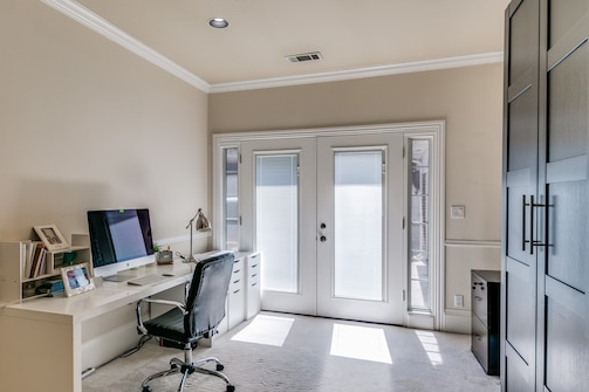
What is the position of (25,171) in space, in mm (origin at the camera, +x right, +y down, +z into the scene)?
(-1733, -159, 2233)

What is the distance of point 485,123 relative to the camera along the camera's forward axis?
371 cm

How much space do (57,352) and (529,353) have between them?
227 centimetres

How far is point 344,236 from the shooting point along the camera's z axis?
404 cm

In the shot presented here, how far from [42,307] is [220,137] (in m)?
2.83

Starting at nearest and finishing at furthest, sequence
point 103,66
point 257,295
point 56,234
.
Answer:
point 56,234 < point 103,66 < point 257,295

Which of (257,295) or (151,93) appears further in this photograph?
(257,295)

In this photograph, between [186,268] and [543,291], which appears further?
[186,268]

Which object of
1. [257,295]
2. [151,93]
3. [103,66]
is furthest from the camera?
[257,295]

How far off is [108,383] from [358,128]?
3.23 metres

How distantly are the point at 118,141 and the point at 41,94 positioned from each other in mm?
744

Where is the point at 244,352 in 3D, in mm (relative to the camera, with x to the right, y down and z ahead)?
(-438, 1345, 3097)

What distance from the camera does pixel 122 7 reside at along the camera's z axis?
258 cm

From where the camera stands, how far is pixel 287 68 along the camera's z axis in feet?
12.8

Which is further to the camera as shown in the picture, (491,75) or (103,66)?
(491,75)

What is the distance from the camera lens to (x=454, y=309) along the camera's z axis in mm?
3777

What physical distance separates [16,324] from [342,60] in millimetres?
3396

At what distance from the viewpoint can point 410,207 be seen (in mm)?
3907

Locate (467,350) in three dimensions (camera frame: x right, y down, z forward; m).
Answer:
(1.51, 1.36, 3.32)

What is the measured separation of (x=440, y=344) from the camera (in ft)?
11.3

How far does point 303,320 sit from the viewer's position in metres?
3.98

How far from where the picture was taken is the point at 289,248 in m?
4.22

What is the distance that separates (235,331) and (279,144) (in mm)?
2084
